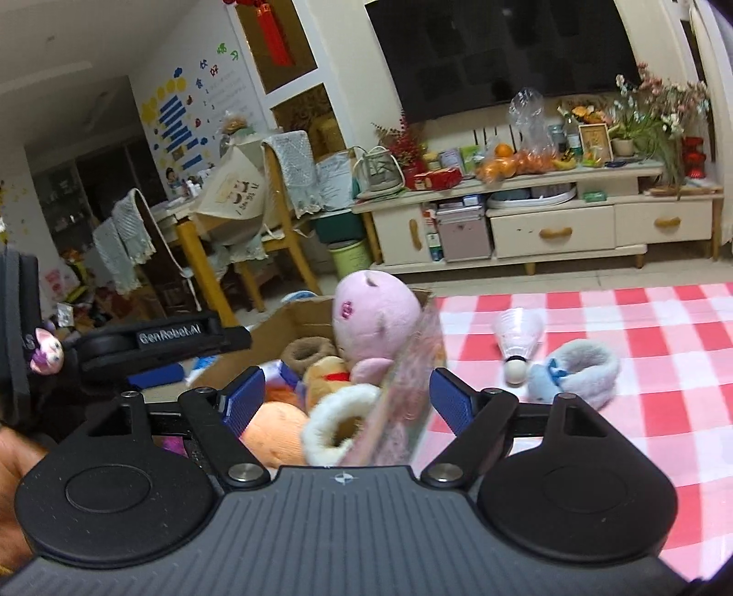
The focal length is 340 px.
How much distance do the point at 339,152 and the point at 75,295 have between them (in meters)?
2.96

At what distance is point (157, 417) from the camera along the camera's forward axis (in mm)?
80

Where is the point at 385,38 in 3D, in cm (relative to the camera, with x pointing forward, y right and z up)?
(121.9, 16.0, 111.6)

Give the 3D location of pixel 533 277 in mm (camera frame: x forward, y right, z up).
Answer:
(1203, 711, 56)

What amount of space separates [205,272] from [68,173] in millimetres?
3175

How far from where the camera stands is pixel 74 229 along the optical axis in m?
2.96

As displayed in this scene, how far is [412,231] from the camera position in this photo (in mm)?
1392

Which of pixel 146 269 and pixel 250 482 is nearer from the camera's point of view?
pixel 250 482

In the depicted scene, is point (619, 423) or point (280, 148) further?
point (280, 148)

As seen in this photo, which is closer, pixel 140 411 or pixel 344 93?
pixel 140 411

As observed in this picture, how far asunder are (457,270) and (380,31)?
1.15m

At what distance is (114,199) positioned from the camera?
332.0 cm

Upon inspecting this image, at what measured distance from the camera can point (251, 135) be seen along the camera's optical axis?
1396 mm

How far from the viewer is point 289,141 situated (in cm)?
146.3

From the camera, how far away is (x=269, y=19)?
1385 millimetres

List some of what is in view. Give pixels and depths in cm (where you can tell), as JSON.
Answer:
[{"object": "shuttlecock", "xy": [517, 342], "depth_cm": 31.5}, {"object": "blurred pink patterned packet", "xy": [403, 399]}, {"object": "peach plush", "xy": [274, 431]}, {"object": "white fluffy ring", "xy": [339, 421]}, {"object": "blue-grey fluffy ring", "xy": [577, 374]}, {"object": "red-checked cloth", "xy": [642, 330], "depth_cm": 26.9}]

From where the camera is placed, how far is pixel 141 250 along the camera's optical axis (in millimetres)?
1366

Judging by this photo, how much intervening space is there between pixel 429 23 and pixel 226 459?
5.249 feet
